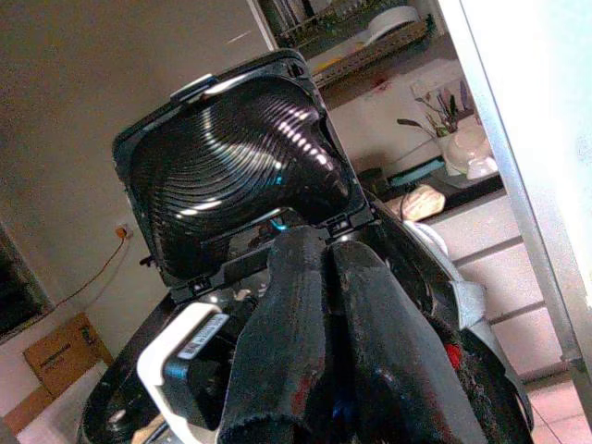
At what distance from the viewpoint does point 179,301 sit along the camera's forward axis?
0.93m

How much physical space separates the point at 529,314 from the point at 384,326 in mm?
896

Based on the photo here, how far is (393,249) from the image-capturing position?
652mm

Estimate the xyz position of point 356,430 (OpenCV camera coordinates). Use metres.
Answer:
(0.010, 0.034, 0.060)

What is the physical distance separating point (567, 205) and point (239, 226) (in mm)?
642

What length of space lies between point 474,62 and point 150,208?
0.76 metres

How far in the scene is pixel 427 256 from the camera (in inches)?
21.98

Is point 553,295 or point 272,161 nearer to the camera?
point 553,295

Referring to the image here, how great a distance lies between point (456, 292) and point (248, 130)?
51.7cm

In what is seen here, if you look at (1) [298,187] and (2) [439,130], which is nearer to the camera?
(1) [298,187]

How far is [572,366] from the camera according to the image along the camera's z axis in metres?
0.36

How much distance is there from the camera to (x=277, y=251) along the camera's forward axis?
0.286 feet

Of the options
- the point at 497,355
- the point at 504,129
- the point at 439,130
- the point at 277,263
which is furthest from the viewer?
the point at 439,130

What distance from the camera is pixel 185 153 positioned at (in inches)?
32.64

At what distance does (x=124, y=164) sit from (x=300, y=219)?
1.512ft

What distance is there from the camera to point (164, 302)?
1.02 metres

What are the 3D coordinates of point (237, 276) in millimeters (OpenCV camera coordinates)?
(-135, 130, 848)

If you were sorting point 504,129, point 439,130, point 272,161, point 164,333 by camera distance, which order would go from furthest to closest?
point 439,130 → point 272,161 → point 504,129 → point 164,333

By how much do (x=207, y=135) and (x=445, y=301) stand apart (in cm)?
58.4

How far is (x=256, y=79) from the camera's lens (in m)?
0.80

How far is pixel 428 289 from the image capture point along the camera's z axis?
48.0 cm

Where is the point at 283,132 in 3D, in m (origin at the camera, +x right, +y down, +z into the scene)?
(-0.027, -0.177, 0.771)
